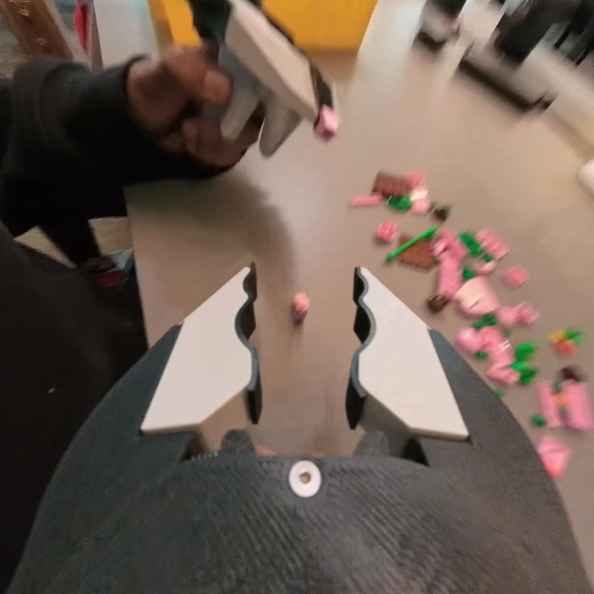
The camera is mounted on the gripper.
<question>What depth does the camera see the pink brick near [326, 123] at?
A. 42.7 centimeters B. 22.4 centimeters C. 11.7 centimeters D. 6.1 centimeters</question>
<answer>C. 11.7 centimeters</answer>
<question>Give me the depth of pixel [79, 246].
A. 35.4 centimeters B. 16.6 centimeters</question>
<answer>A. 35.4 centimeters</answer>
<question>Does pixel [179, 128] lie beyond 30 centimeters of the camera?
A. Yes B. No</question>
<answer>B. No</answer>
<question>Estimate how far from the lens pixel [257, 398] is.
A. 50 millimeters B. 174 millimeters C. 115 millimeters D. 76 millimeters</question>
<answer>D. 76 millimeters</answer>
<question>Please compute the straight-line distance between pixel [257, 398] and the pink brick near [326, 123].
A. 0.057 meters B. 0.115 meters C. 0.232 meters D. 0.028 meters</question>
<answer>B. 0.115 meters</answer>
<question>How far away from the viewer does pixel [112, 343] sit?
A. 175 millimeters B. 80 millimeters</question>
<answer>A. 175 millimeters</answer>
